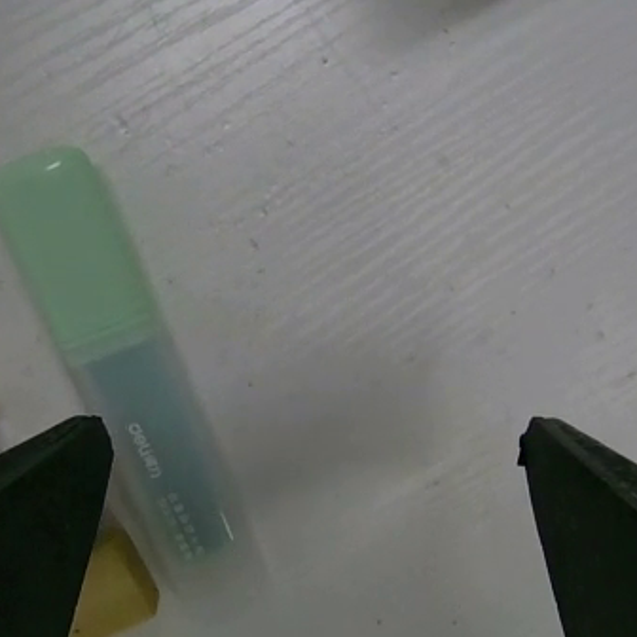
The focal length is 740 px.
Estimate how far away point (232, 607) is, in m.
0.193
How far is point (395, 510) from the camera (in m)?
0.193
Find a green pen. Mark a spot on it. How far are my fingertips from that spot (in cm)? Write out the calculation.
Where the fingertips would meet: pixel (315, 433), depth ≈ 14.9 cm
Green pen: pixel (59, 222), depth ≈ 16.9 cm
Ahead = object depth − fingertip depth = 16.9 − 14.9 = 2.0 cm
Right of the fingertips ≈ -5.9 cm
Down from the fingertips ≈ -4.6 cm
Straight-line distance = √(ahead² + right² + down²) = √(2.0² + (-5.9)² + (-4.6)²) = 7.7 cm
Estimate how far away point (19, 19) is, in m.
0.164
